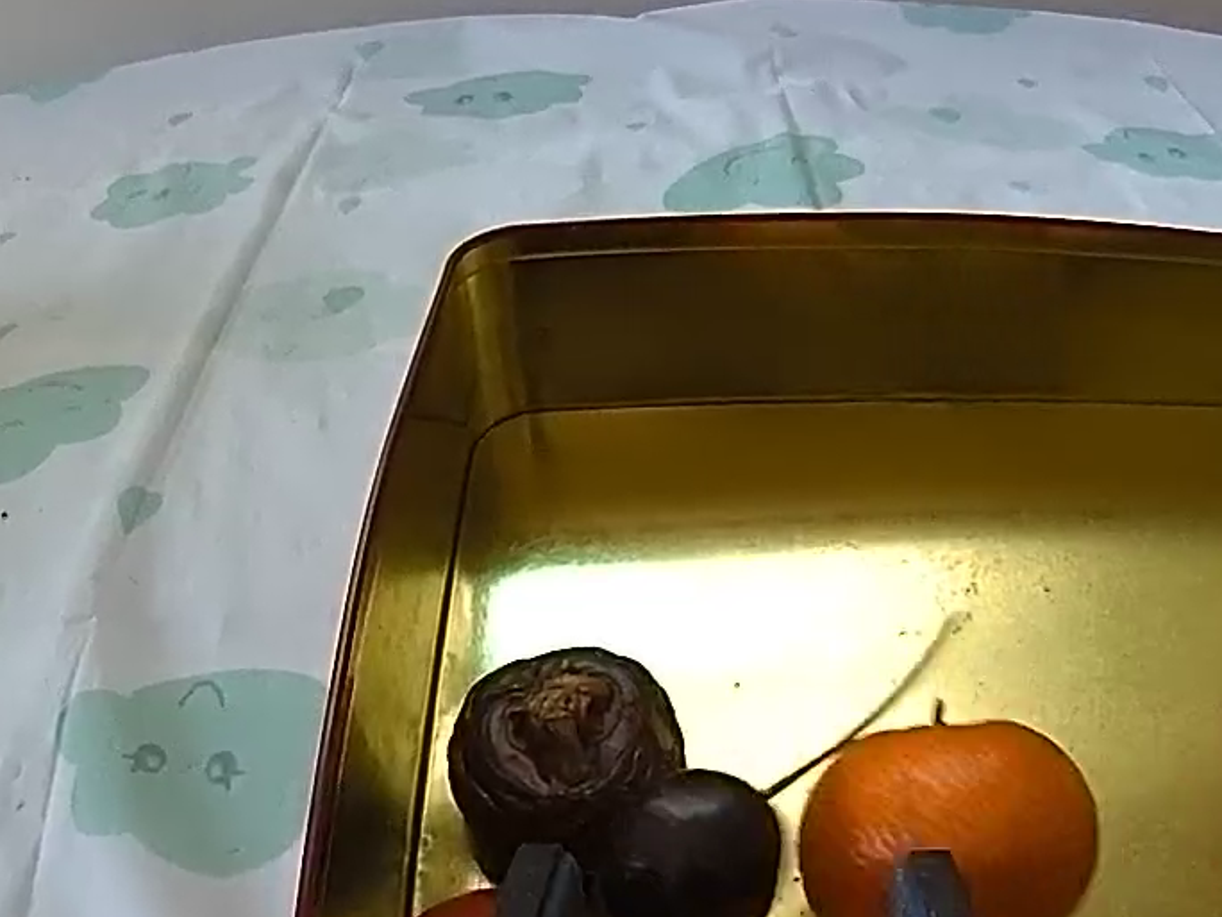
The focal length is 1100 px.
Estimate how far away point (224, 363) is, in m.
0.261
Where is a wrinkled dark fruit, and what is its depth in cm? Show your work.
Pixel: (567, 733)
Edge pixels: (455, 796), (661, 690)
Size in pixels = sqrt((661 - 455)**2 + (796 - 690)**2) = 232 px
True size ~ 3.6 cm
Depth = focal length * true size / size in pixels = 1100 * 3.6 / 232 = 17.1 cm
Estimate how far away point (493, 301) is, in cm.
21.4
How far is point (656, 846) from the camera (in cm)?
13.4
